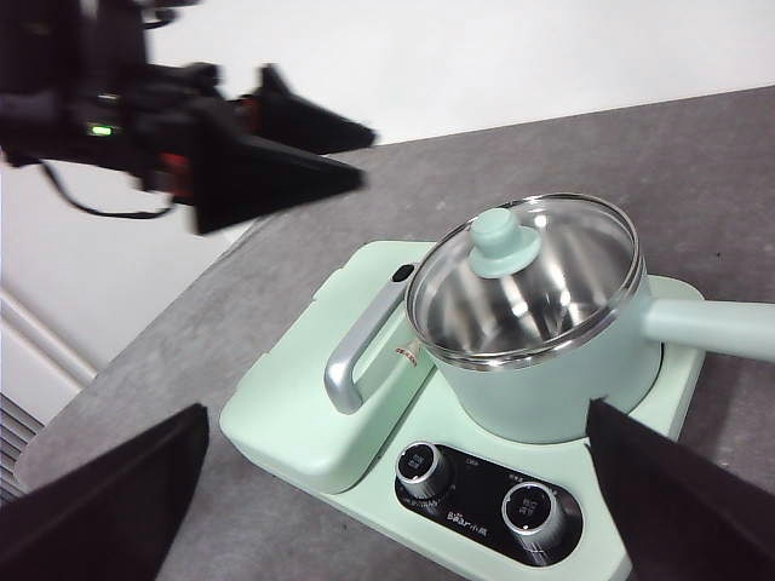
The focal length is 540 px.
From the hand's current position, the lid at (528,279) is to the right.
In the gripper's forward direction, the gap from the tips to the lid at (528,279) measures two hundred twelve millimetres.
